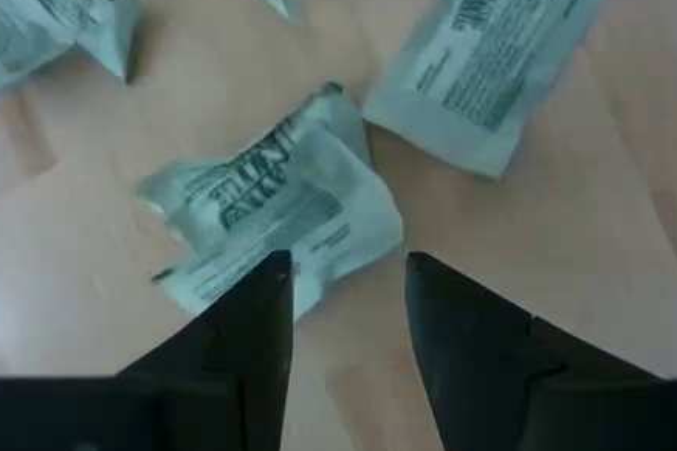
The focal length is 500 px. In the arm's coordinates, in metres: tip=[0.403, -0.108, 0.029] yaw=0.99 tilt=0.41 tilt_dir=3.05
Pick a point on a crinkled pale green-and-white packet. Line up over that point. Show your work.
Crinkled pale green-and-white packet: at (274, 213)
Where the gripper would land: (352, 271)
Error right in the picture ≈ -0.018 m
Error up in the picture ≈ 0.013 m
Picture right, in the arm's axes = (cos(yaw), sin(yaw)) = (cos(0.99), sin(0.99)) = (0.549, 0.836)
Picture up, in the arm's axes = (-sin(yaw), cos(yaw)) = (-0.836, 0.549)
Move = error right * picture right + error up * picture up = -0.018 * (0.549, 0.836) + 0.013 * (-0.836, 0.549) = (-0.021, -0.008) m
Target = tip + move = (0.403, -0.108) + (-0.021, -0.008) = (0.382, -0.116) m
Length of the move = sqrt((-0.021)^2 + (-0.008)^2) = 0.022 m
Lined up to begin with (within 0.02 m)? 0.022 >= 0.02, so no
